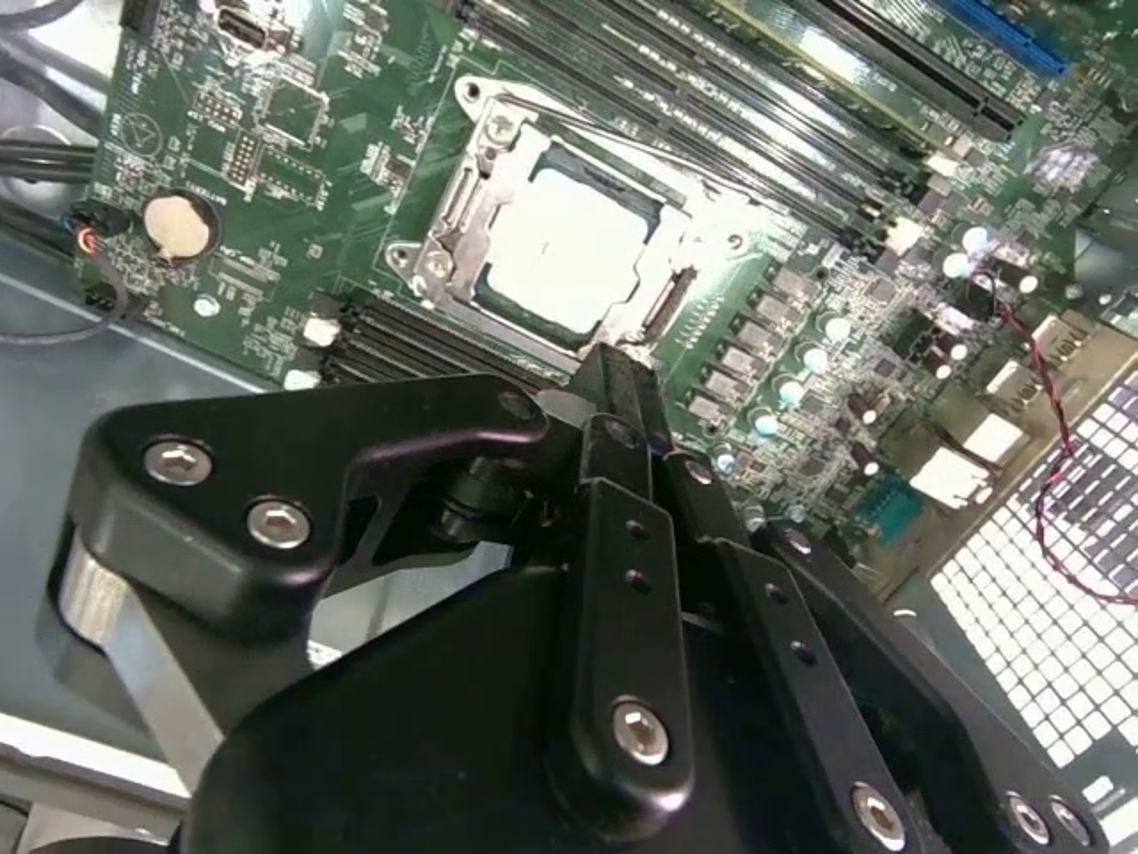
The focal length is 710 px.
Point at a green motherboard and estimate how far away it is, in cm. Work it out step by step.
Location: (801, 203)
Endpoints: (123, 272), (1071, 272)
Size in pixels = 1071 - 123 = 948 px
Actual size ≈ 32.2 cm
Depth = focal length × actual size / size in pixels = 710 × 32.2 / 948 = 24.1 cm
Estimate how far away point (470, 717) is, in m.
0.065
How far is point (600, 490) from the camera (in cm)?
9.8
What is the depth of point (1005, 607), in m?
0.218
